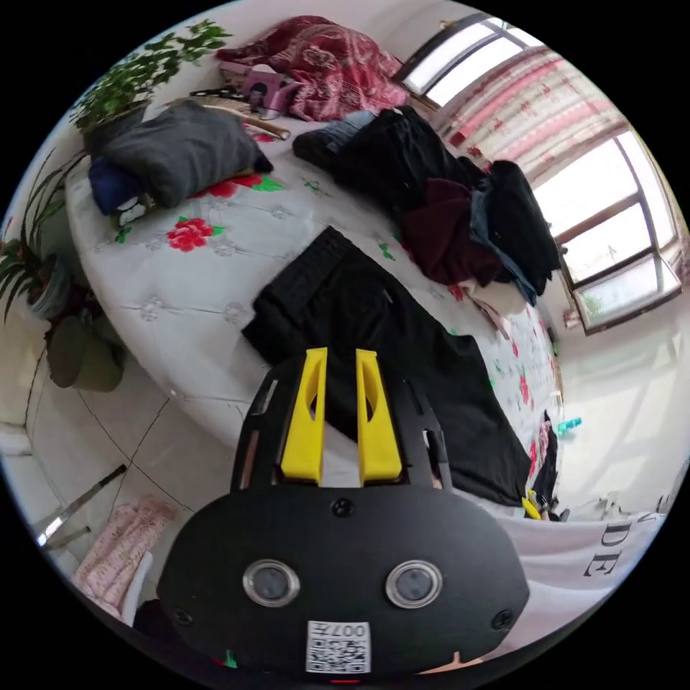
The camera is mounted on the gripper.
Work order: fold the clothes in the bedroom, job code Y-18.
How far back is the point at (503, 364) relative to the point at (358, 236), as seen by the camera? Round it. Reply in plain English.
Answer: That's about 18 centimeters.
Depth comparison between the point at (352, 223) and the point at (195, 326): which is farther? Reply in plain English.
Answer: I'd go with the point at (352, 223).
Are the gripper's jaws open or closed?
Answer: The gripper is open, with a gap between its two jaws.
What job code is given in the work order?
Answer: The job code is Y-18.
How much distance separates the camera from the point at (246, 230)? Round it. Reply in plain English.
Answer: That's 25 centimeters.
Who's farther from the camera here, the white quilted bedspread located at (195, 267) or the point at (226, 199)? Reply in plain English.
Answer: The point at (226, 199), by depth.
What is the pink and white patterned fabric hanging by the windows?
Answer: A curtain
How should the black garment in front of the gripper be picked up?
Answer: Pinch a fold of the fabric and lift slowly.
